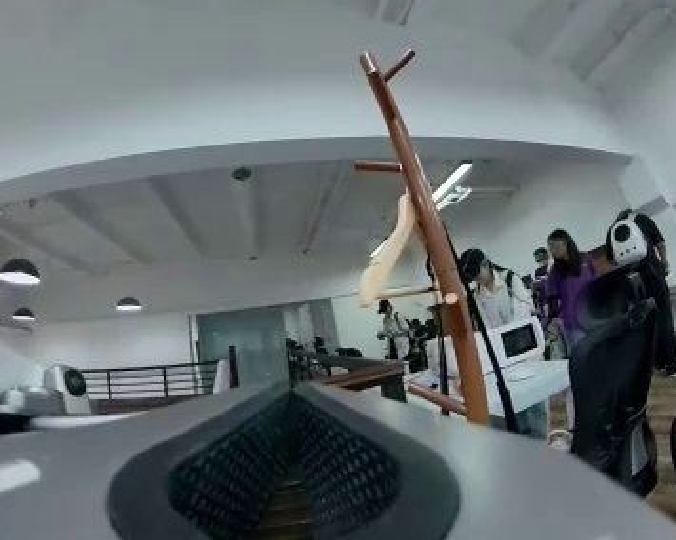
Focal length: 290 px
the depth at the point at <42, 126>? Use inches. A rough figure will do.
40 in
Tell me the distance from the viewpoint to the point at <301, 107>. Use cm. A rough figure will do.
144 cm
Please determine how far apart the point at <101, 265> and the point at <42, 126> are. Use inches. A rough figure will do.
207 in
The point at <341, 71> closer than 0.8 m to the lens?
No
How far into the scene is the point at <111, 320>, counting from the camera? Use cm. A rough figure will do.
498 cm
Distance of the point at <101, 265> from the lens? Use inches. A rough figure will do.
196 in
